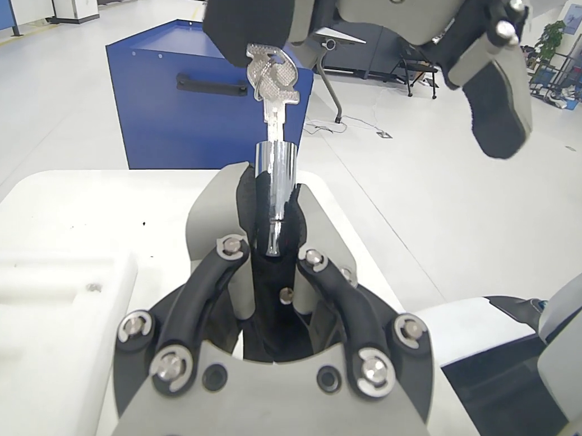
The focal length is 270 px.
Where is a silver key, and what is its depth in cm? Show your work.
Pixel: (273, 74)
Edge pixels: (271, 46), (276, 140)
Apparent span = √((276 − 271)² + (140 − 46)²) = 94 px
True span ≈ 4.3 cm
Depth = focal length × true span ÷ apparent span = 270 × 4.3 ÷ 94 = 12.4 cm
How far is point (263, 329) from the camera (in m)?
0.111
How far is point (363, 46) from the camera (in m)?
3.957
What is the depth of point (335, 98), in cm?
256.3
